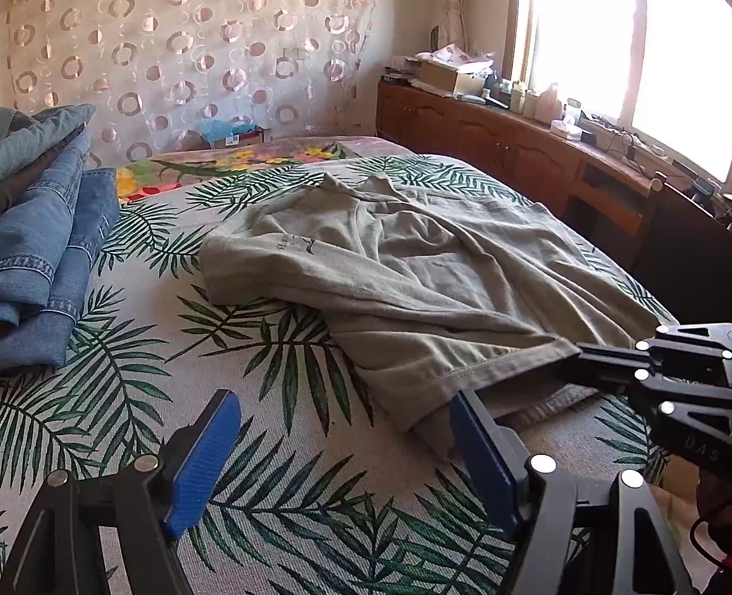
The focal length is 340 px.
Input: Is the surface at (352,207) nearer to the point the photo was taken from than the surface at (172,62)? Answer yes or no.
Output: Yes.
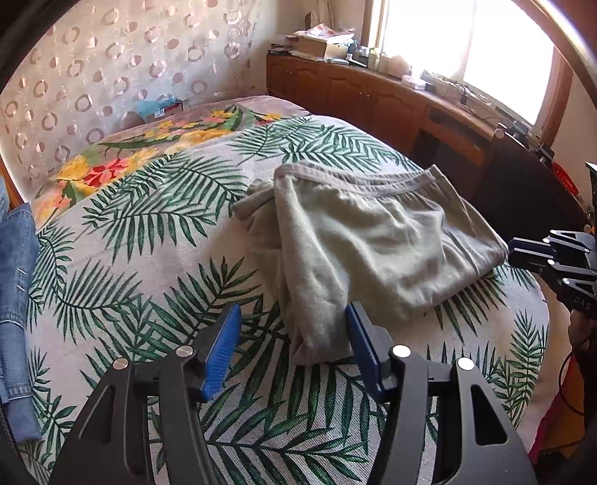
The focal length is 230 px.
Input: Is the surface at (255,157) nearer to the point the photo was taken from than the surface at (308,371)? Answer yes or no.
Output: No.
